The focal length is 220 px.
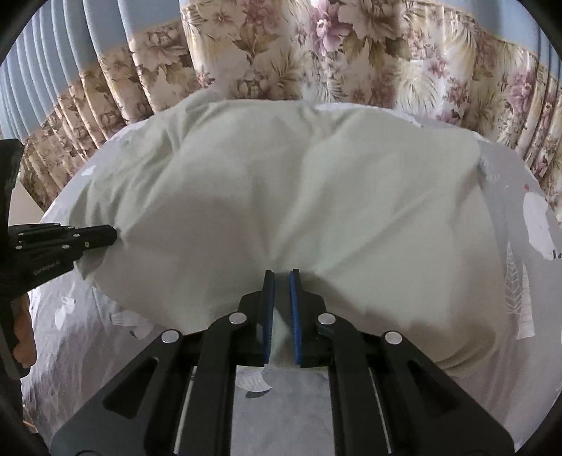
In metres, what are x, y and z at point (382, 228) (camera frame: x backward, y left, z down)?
(-0.127, -0.064, 0.003)

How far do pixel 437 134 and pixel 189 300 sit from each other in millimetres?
289

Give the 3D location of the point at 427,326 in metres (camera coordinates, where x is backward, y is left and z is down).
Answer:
(-0.092, -0.083, 0.058)

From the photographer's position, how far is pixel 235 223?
14.7 centimetres

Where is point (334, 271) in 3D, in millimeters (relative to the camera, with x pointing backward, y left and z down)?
(-124, -32, 28)

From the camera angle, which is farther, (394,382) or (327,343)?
(327,343)

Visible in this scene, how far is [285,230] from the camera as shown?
141mm

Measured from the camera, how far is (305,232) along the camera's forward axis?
138 mm

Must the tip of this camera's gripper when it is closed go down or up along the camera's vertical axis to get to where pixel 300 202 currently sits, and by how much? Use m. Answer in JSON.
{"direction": "up", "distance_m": 0.051}

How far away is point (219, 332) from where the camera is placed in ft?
0.222

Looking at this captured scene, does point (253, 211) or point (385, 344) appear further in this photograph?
point (253, 211)

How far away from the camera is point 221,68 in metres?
0.343

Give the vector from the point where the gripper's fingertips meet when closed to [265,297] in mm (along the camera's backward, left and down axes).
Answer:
(37, 8, -4)

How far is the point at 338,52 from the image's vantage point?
296mm

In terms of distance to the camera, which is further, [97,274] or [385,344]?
[97,274]

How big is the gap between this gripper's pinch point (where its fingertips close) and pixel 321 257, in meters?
0.029

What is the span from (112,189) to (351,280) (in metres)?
0.246

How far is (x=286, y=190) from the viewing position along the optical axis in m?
0.151

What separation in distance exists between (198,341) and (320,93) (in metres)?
0.475

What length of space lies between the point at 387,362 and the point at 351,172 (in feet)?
0.411

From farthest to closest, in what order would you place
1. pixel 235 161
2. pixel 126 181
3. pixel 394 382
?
pixel 126 181 → pixel 235 161 → pixel 394 382

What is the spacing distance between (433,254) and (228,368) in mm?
129

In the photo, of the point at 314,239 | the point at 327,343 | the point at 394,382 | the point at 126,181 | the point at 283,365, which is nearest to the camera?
the point at 394,382

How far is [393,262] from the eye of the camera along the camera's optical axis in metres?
0.118

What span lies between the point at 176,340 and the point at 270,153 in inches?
5.57

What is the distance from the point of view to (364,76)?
34.2 centimetres

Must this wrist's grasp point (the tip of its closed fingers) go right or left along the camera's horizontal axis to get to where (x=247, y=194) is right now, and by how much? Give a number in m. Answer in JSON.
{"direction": "left", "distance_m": 0.025}
